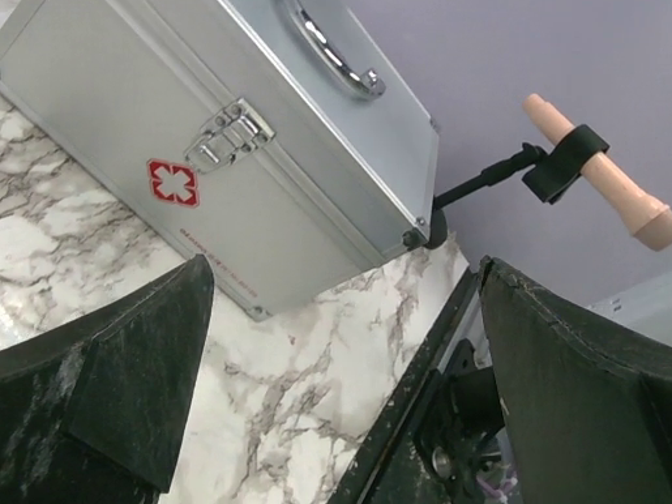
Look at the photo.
Would a 40 cm advance of the TCP along its approach vector fall short of the handle @ (367, 88)?
A) No
B) Yes
A
Is the silver latch @ (236, 133) positioned less than 40 cm from the arm's fingertips?
A) No
B) Yes
B
Is the arm lined up on the handle @ (367, 88), give or take 4 cm?
A) Yes
B) No
B
